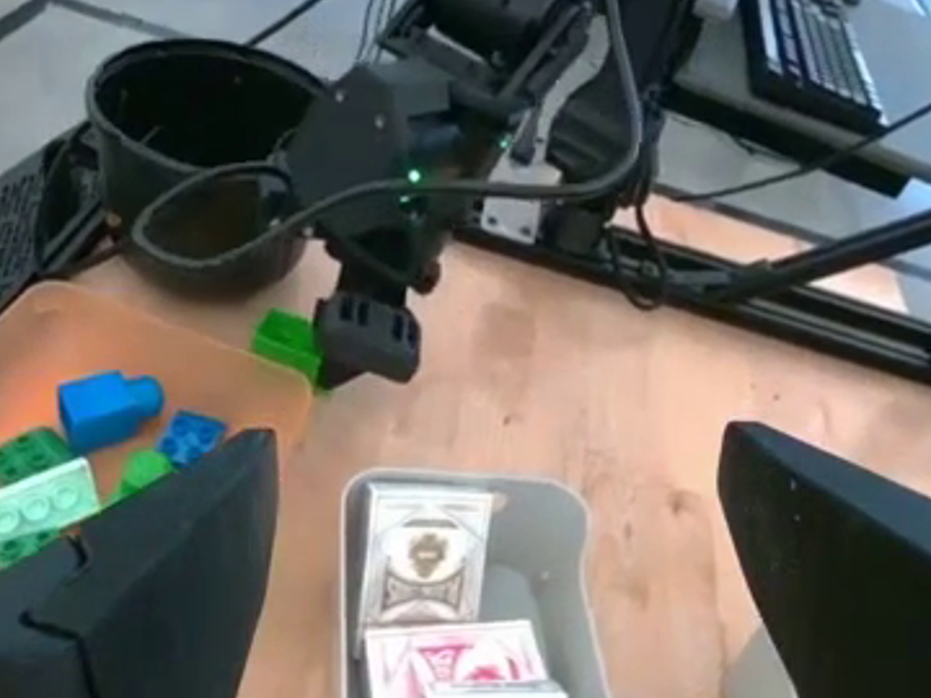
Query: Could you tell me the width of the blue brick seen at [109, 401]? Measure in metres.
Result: 0.059 metres
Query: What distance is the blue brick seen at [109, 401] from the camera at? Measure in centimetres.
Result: 49.6 centimetres
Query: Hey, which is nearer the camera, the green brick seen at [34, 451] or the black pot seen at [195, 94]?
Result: the green brick
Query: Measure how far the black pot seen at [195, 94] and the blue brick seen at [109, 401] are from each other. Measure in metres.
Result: 0.265 metres
